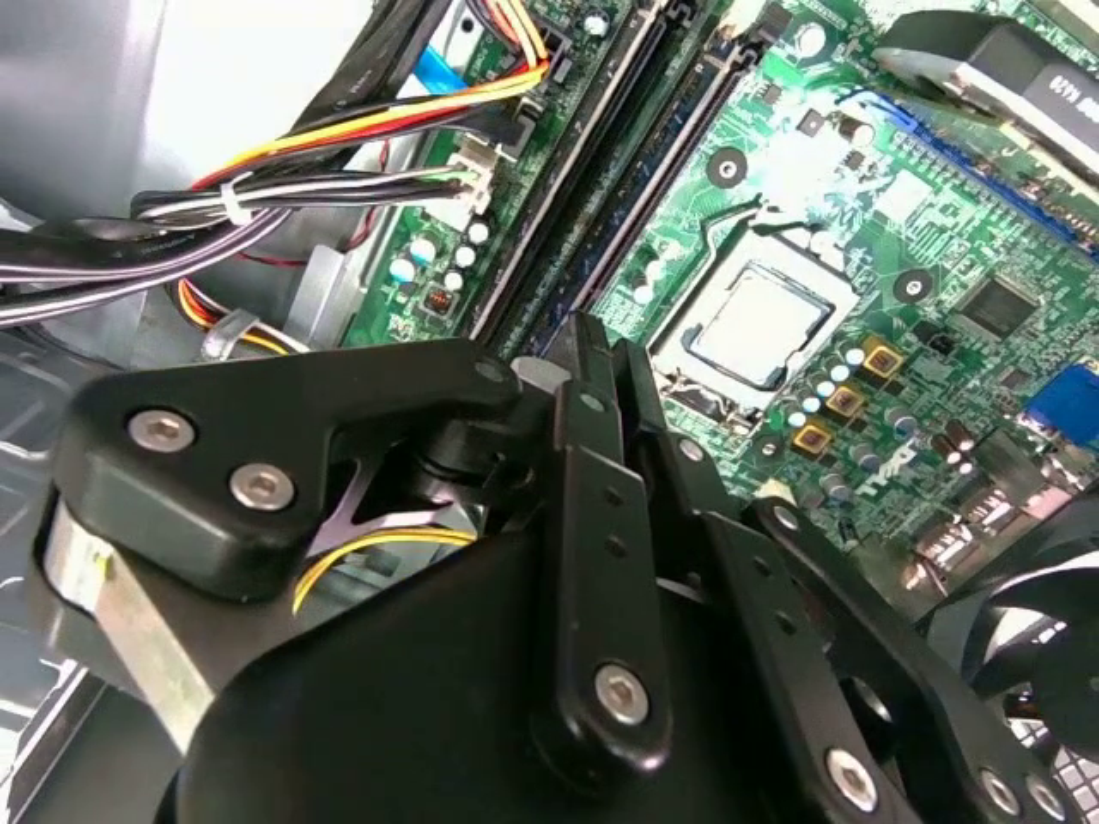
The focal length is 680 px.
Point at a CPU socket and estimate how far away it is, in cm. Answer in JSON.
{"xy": [768, 301], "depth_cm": 22.0}
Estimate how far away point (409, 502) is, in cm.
11.1
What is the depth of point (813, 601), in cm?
11.0
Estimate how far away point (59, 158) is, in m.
0.225
